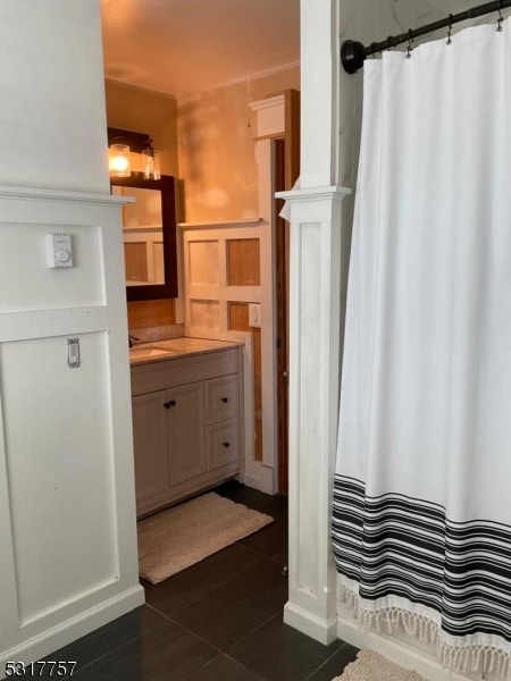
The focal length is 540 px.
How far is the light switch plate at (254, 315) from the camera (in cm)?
320.2
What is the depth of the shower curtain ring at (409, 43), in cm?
156.8
